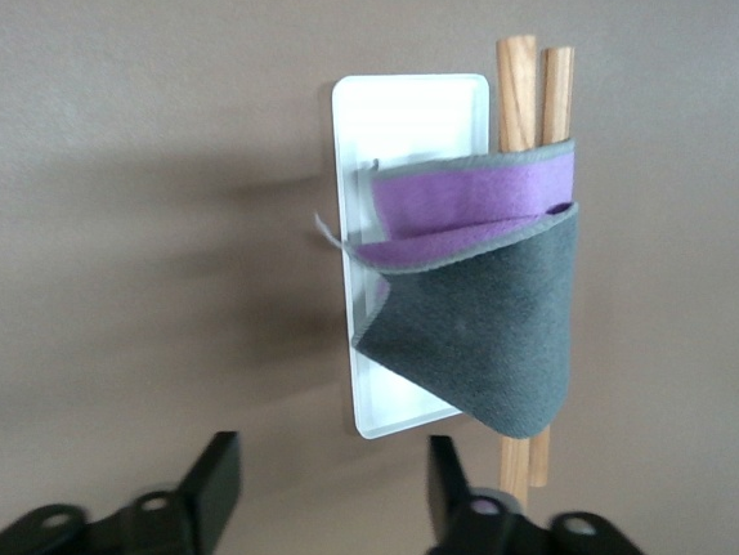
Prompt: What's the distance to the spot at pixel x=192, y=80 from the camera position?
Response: ~266 millimeters.

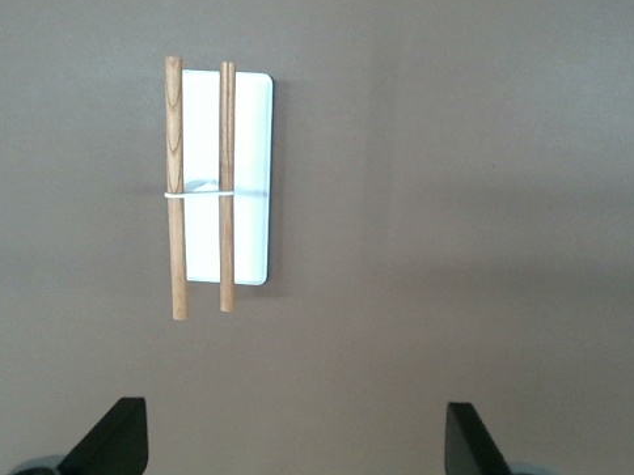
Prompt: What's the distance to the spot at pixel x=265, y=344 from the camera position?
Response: ~625 millimeters.

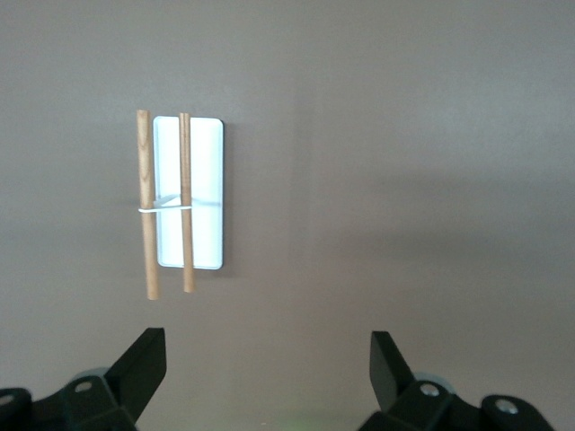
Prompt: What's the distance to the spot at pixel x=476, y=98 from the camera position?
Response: ~507 millimeters.

